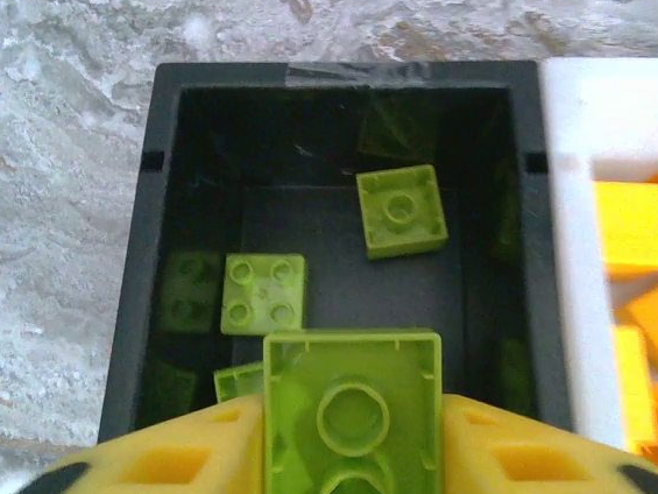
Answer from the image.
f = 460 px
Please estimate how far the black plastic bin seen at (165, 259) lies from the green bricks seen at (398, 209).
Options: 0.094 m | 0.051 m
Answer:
0.094 m
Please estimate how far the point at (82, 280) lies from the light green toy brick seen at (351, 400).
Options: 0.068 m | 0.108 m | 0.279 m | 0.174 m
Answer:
0.174 m
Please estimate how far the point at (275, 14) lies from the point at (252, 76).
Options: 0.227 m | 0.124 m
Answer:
0.124 m
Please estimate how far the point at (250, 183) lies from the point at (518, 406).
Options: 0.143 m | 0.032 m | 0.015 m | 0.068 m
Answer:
0.143 m
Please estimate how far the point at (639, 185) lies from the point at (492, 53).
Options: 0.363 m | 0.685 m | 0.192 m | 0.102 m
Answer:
0.102 m
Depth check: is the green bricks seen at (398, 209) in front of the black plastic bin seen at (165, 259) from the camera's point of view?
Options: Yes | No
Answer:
No
